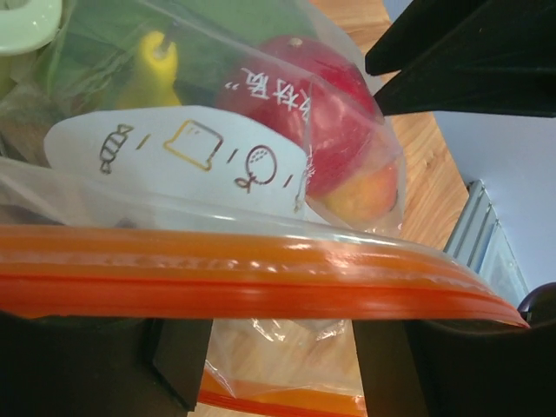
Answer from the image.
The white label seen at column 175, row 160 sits 0.098 m from the camera.
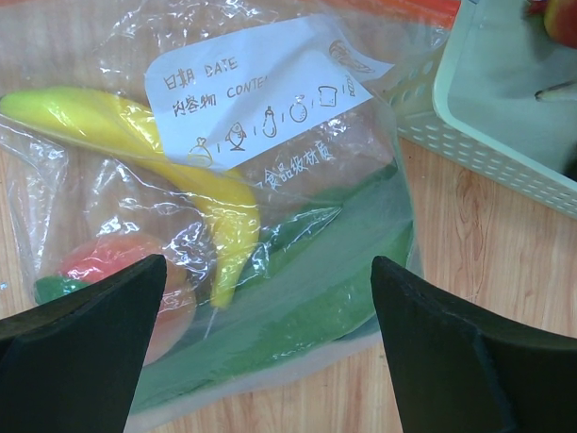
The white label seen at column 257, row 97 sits 0.157 m from the camera.
